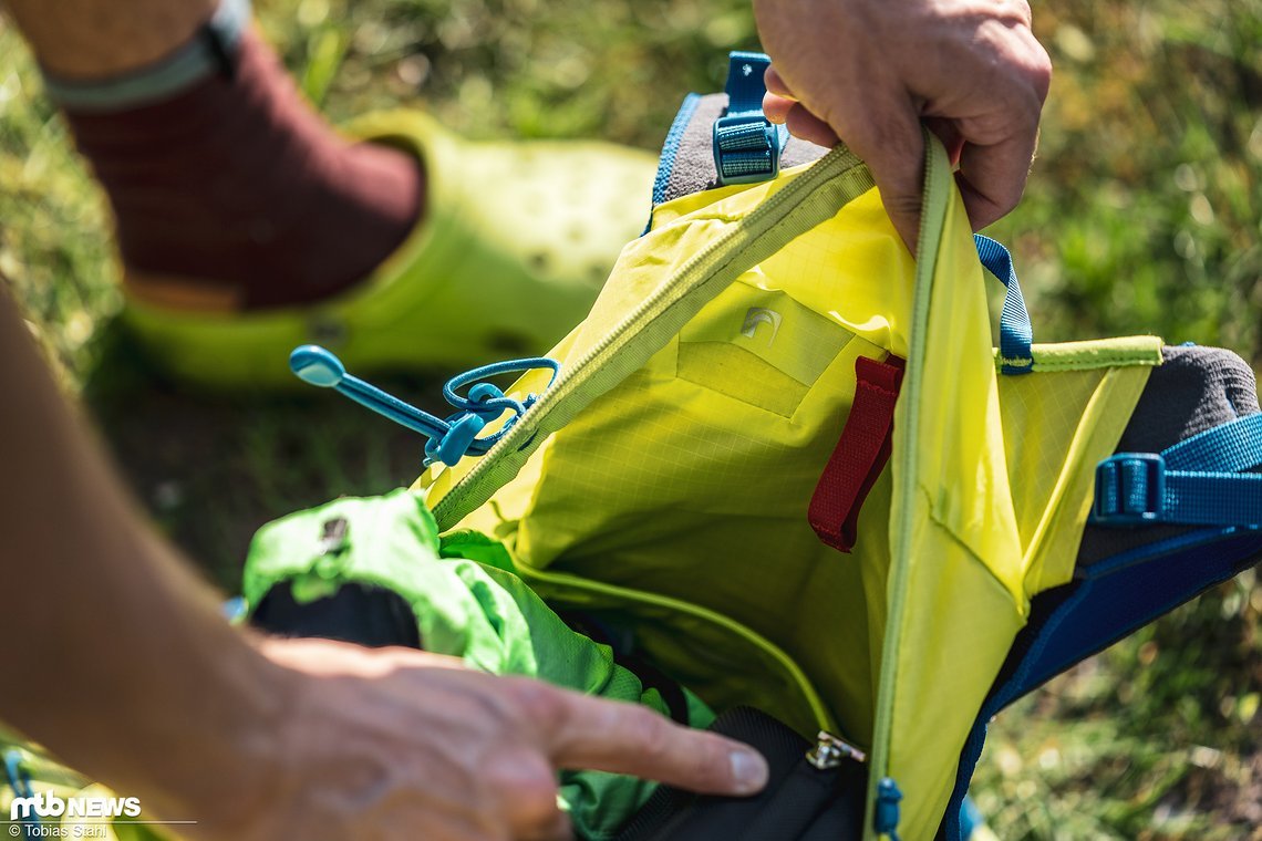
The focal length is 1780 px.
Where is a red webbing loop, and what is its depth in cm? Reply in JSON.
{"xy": [858, 453], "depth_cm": 64.3}
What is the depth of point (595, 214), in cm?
98.7
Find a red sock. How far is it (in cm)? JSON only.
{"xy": [246, 190], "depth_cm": 93.3}
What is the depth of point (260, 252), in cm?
95.6
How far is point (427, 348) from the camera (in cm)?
100.5
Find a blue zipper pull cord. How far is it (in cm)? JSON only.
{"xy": [423, 423], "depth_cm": 62.9}
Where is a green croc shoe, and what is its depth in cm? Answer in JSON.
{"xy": [445, 270], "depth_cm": 97.3}
